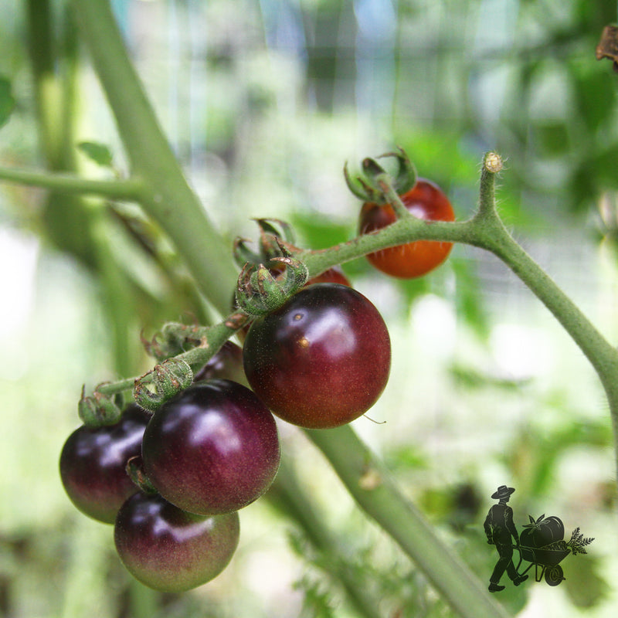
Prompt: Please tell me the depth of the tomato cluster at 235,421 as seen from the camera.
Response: The camera is separated from the tomato cluster at 235,421 by 19.8 centimetres.

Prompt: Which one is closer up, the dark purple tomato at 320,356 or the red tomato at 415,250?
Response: In the depth comparison of the dark purple tomato at 320,356 and the red tomato at 415,250, the closer one is the dark purple tomato.

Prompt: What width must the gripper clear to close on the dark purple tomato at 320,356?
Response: To fit around the dark purple tomato at 320,356, the fingers should spread 3.0 centimetres.

